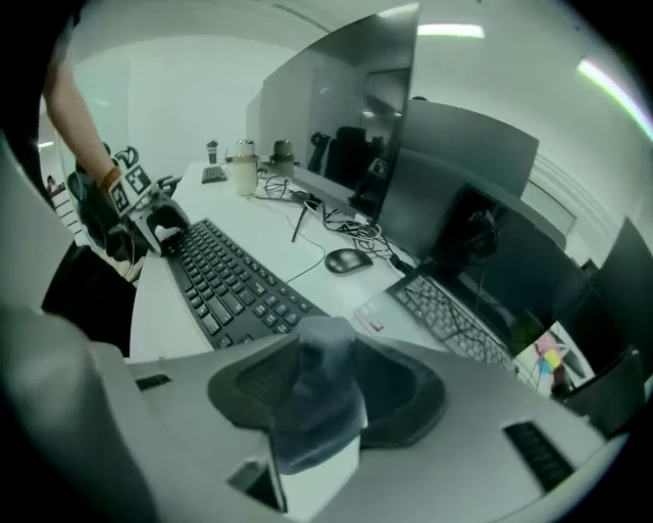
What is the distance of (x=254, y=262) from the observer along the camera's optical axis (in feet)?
0.796

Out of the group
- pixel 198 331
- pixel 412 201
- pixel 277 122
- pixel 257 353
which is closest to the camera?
pixel 257 353

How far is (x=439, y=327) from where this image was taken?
8.58 inches

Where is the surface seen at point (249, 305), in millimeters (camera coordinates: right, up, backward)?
(-103, -63, -185)

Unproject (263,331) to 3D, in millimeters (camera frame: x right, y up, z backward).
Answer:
(-75, -87, -164)

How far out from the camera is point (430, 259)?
1.068ft

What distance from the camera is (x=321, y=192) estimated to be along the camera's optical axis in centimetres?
32.1

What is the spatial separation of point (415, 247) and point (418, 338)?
0.243 m

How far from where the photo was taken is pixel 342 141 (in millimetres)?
231

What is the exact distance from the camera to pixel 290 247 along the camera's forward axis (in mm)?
338

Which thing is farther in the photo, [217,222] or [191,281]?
[217,222]

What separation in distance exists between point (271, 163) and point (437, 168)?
1.711 ft

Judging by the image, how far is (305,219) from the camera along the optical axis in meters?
0.461

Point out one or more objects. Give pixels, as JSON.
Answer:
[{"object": "cloth", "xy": [317, 393]}]

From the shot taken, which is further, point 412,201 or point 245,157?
point 245,157

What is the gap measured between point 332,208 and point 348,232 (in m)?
0.165

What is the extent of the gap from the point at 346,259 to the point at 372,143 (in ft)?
0.673

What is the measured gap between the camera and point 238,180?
20.02 inches
